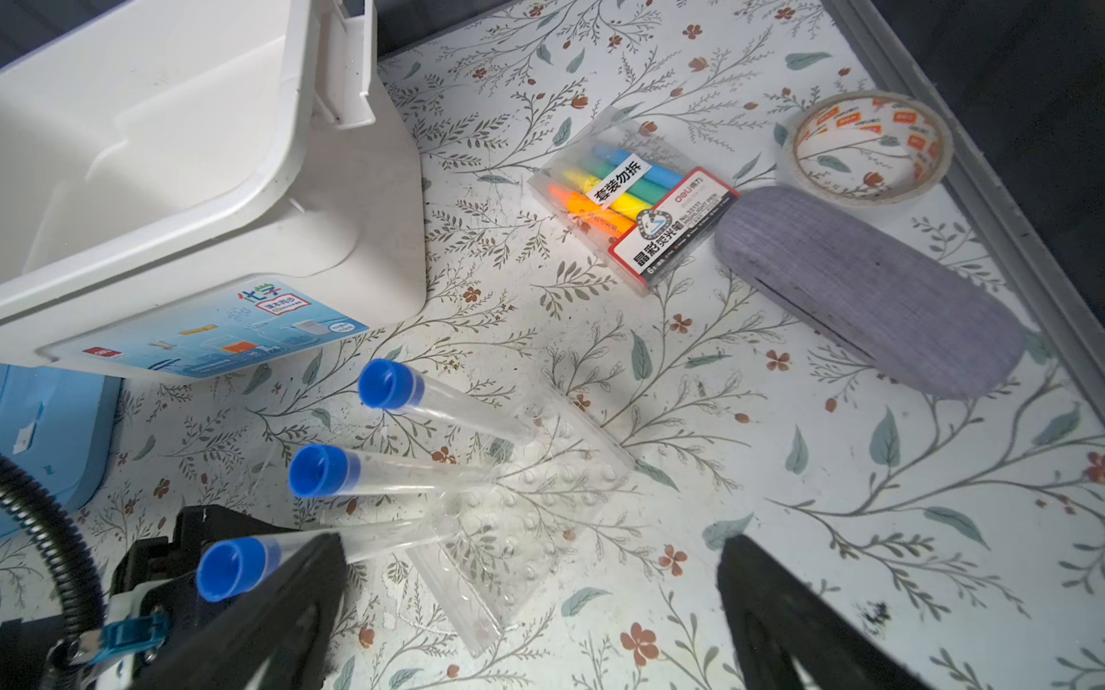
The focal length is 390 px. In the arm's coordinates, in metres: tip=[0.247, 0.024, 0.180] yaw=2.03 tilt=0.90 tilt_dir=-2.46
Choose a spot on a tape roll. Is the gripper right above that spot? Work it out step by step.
Tape roll: at (867, 147)
Going straight down, the gripper lands at: (597, 528)
Error right in the picture ≈ 0.209 m
Error up in the picture ≈ 0.233 m
Picture right, in the arm's axes = (cos(yaw), sin(yaw)) = (cos(2.03), sin(2.03)) = (-0.443, 0.896)
Picture up, in the arm's axes = (-sin(yaw), cos(yaw)) = (-0.896, -0.443)
Move = error right × picture right + error up × picture up = 0.209 × (-0.443, 0.896) + 0.233 × (-0.896, -0.443) = (-0.301, 0.084) m
Target = tip + move = (0.247, 0.024) + (-0.301, 0.084) = (-0.054, 0.108) m
Distance to move = √((-0.301)² + 0.084²) = 0.313 m
Lined up (within 0.02 m)? 0.313 ≥ 0.02, so no
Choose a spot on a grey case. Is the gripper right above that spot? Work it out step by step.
Grey case: at (867, 286)
Going straight down, the gripper lands at: (597, 528)
Error right in the picture ≈ 0.160 m
Error up in the picture ≈ 0.115 m
Picture right, in the arm's axes = (cos(yaw), sin(yaw)) = (cos(2.03), sin(2.03)) = (-0.443, 0.896)
Picture up, in the arm's axes = (-sin(yaw), cos(yaw)) = (-0.896, -0.443)
Move = error right × picture right + error up × picture up = 0.160 × (-0.443, 0.896) + 0.115 × (-0.896, -0.443) = (-0.174, 0.092) m
Target = tip + move = (0.247, 0.024) + (-0.174, 0.092) = (0.073, 0.116) m
Distance to move = √((-0.174)² + 0.092²) = 0.197 m
Lined up (within 0.02 m)? 0.197 ≥ 0.02, so no
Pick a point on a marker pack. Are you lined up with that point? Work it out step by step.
Marker pack: at (635, 209)
Going straight down, the gripper lands at: (597, 528)
Error right in the picture ≈ 0.044 m
Error up in the picture ≈ 0.206 m
Picture right, in the arm's axes = (cos(yaw), sin(yaw)) = (cos(2.03), sin(2.03)) = (-0.443, 0.896)
Picture up, in the arm's axes = (-sin(yaw), cos(yaw)) = (-0.896, -0.443)
Move = error right × picture right + error up × picture up = 0.044 × (-0.443, 0.896) + 0.206 × (-0.896, -0.443) = (-0.204, -0.052) m
Target = tip + move = (0.247, 0.024) + (-0.204, -0.052) = (0.043, -0.028) m
Distance to move = √((-0.204)² + (-0.052)²) = 0.211 m
Lined up (within 0.02 m)? 0.211 ≥ 0.02, so no
